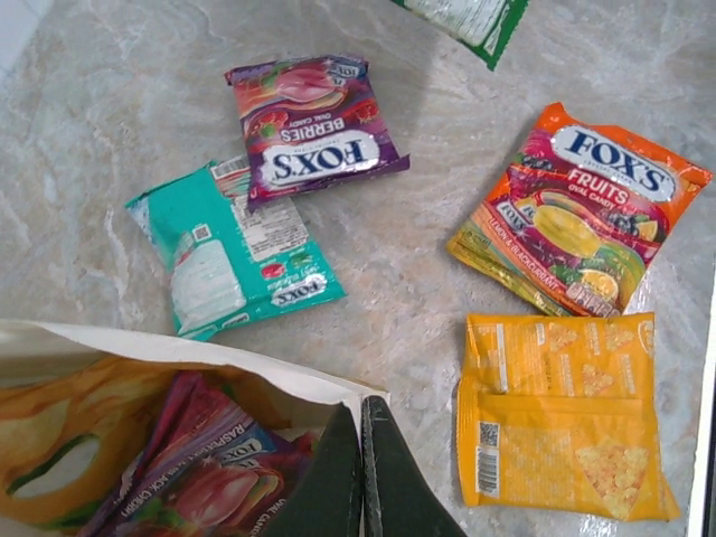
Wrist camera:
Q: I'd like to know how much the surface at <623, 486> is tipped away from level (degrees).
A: about 5 deg
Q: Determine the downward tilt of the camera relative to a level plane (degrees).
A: about 71 deg
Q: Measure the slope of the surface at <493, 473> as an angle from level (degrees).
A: about 28 deg
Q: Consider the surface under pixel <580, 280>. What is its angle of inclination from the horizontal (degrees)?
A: about 12 deg
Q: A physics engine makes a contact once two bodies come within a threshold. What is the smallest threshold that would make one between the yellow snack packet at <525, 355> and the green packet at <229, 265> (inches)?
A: about 3.8 inches
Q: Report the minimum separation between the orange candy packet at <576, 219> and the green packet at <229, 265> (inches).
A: about 3.5 inches
